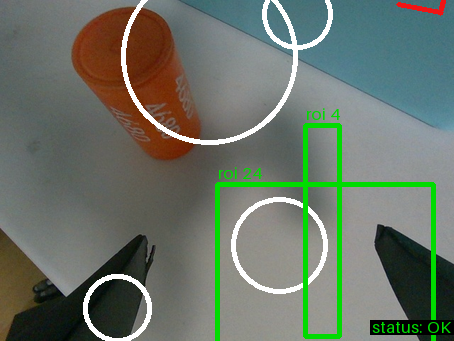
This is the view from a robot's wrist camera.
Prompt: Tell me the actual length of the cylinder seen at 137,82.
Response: 8.8 cm.

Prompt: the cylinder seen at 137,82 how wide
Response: 4.3 cm.

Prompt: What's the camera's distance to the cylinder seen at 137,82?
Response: 11.9 cm.

